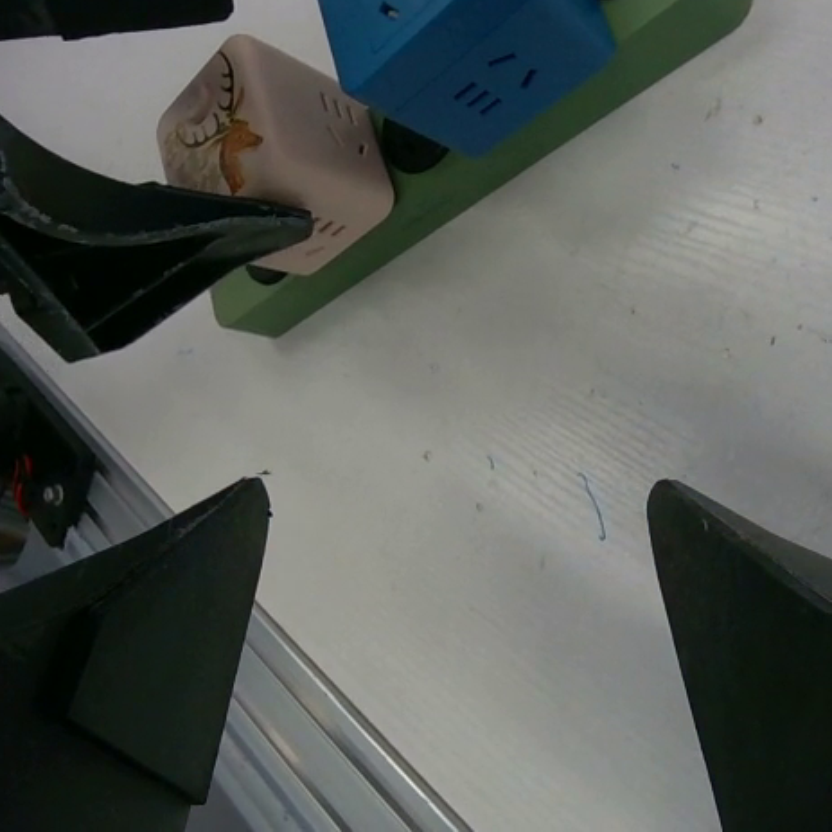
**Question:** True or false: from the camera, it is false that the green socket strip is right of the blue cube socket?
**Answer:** False

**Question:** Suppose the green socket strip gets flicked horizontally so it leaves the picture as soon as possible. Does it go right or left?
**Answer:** Right

